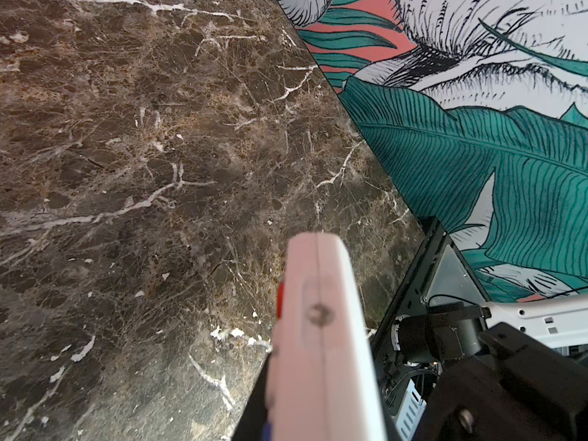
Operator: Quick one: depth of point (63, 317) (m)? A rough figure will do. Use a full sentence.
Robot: From where the picture was taken, point (63, 317) is about 0.29 m away.
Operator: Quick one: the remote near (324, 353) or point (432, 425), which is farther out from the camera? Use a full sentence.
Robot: Measured from the camera, the farther of point (432, 425) and the remote near (324, 353) is point (432, 425).
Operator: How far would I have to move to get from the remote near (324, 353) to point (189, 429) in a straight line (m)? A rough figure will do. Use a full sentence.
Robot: The distance separating the remote near (324, 353) and point (189, 429) is roughly 0.32 m.
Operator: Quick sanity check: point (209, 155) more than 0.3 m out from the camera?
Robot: yep
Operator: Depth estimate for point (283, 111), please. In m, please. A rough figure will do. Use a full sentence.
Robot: The scene depth at point (283, 111) is 0.53 m.
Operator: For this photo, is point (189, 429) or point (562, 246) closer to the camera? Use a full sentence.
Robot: Of point (189, 429) and point (562, 246), the lower depth value goes to point (189, 429).
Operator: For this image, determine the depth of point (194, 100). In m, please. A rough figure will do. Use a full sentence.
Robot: In this image, the depth of point (194, 100) is roughly 0.43 m.
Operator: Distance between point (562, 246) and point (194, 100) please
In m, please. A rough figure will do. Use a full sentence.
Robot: A string stretched from point (562, 246) to point (194, 100) would measure 0.71 m.
